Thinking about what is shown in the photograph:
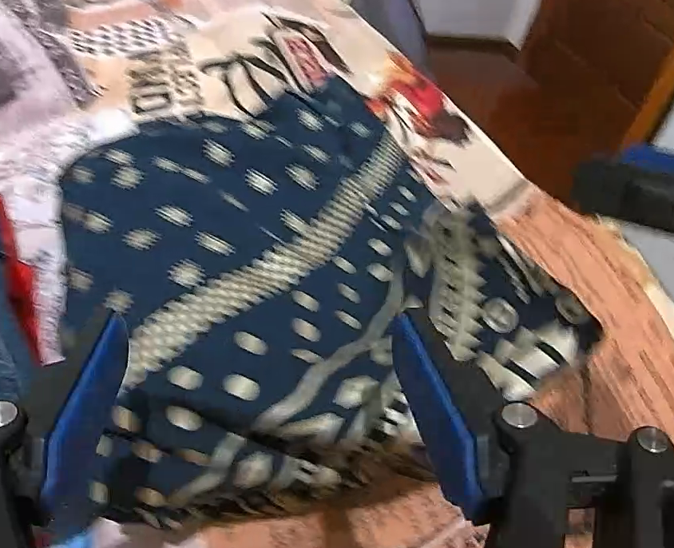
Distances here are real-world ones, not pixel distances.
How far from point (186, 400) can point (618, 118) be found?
78.59 inches

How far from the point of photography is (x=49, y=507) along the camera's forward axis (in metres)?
0.06

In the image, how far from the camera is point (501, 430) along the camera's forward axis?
0.250 feet

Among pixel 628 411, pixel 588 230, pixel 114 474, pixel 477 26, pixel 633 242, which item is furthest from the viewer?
pixel 477 26

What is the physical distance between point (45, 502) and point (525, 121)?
6.402ft

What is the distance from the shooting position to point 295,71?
1.623 feet

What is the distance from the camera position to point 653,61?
1423mm

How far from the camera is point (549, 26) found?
1.80 meters

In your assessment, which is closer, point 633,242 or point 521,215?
point 521,215

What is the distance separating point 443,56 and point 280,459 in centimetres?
200.4

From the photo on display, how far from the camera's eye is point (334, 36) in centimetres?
56.4

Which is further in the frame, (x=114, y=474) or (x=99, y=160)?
(x=99, y=160)

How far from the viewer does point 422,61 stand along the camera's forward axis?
4.805 ft

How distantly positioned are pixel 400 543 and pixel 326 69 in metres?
0.48

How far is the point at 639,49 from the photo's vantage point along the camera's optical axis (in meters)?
1.46

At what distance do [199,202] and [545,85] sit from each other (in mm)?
2136

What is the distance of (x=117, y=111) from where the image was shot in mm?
420

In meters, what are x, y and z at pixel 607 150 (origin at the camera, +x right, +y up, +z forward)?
(1.121, 0.444, 1.736)

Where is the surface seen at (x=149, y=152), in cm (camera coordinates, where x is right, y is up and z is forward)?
(-9.0, 5.8, 21.8)

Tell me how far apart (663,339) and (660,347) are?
10 mm

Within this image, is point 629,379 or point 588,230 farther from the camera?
point 588,230

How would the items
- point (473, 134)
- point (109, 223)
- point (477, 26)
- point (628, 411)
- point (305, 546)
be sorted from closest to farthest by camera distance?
point (109, 223) < point (305, 546) < point (628, 411) < point (473, 134) < point (477, 26)

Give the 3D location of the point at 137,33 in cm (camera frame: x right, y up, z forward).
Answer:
(-22.7, 27.6, 48.2)
